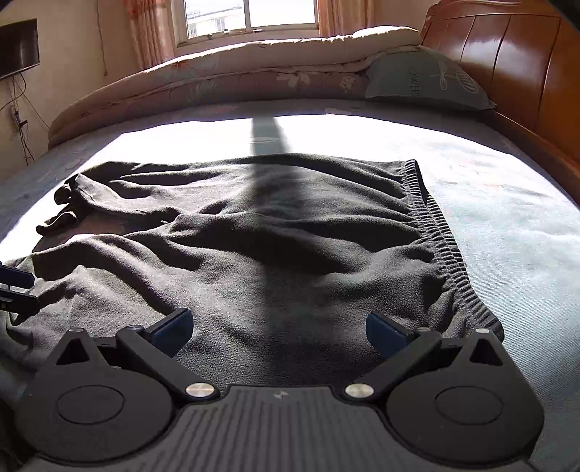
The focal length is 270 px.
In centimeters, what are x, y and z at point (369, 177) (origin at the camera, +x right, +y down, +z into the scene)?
(11.0, -9.3, 32.0)

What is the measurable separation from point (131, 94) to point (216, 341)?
119.1cm

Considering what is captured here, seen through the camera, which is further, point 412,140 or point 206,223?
point 412,140

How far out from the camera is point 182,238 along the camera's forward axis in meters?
0.260

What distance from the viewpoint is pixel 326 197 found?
0.995 ft

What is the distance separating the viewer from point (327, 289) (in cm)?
21.3

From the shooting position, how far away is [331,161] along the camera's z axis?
1.169 feet

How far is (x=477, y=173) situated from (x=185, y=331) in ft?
1.571

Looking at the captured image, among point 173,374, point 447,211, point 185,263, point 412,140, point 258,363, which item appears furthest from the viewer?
point 412,140

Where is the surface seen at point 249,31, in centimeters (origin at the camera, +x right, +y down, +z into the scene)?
(-30.0, -197.4, 183.5)

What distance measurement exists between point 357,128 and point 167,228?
17.48 inches

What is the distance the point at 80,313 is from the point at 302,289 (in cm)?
21.2

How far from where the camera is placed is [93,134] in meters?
0.867

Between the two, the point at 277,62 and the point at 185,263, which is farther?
the point at 277,62

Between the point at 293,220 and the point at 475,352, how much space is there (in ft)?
0.713

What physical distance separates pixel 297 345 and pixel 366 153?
352 mm

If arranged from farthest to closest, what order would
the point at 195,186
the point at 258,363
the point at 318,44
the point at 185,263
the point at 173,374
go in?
1. the point at 318,44
2. the point at 195,186
3. the point at 185,263
4. the point at 258,363
5. the point at 173,374

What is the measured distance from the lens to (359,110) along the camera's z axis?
65.4 cm

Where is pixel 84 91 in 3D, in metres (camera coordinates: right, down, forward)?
(-1.722, -1.383, 1.562)

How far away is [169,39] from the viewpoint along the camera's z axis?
1.776 meters

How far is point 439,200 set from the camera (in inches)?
11.76

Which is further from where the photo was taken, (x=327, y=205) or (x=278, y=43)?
(x=278, y=43)

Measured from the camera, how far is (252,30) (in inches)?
72.04
